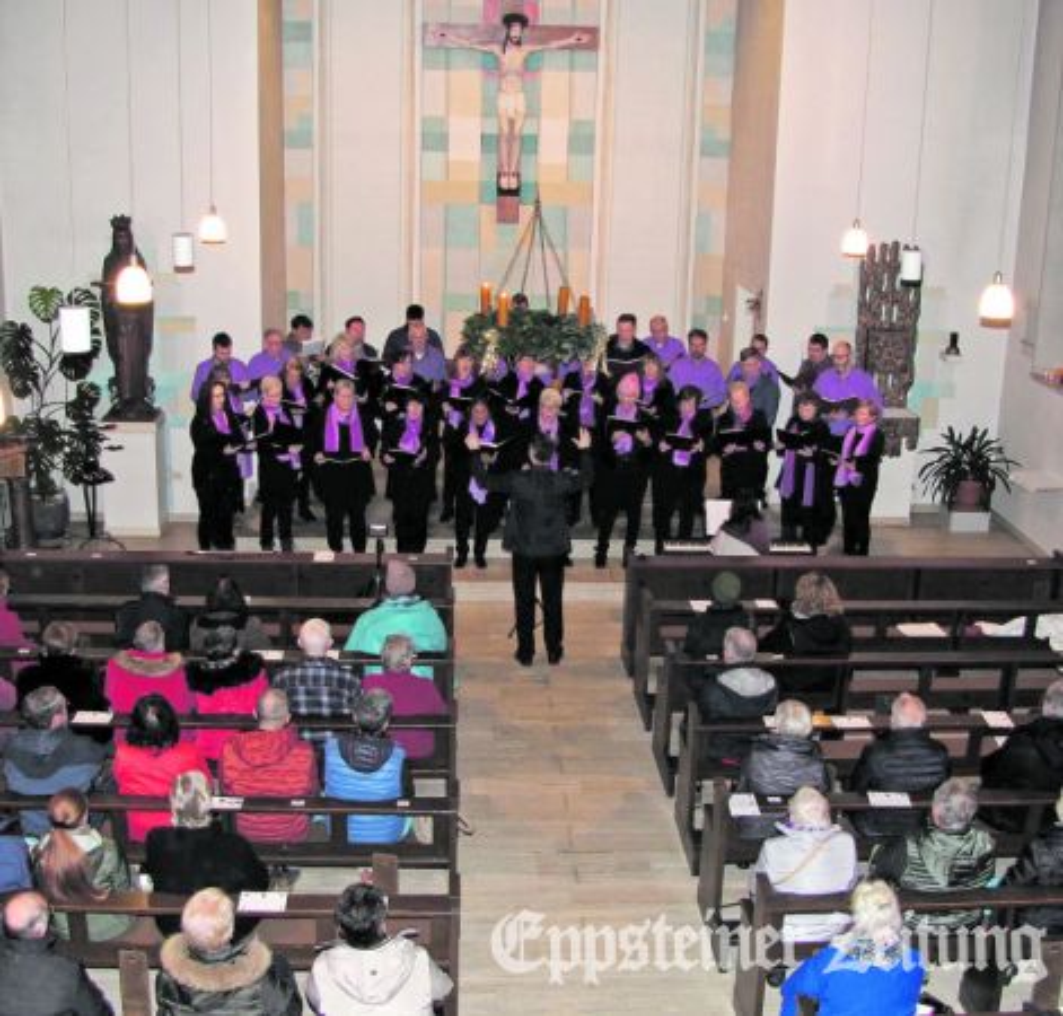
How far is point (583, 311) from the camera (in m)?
13.262
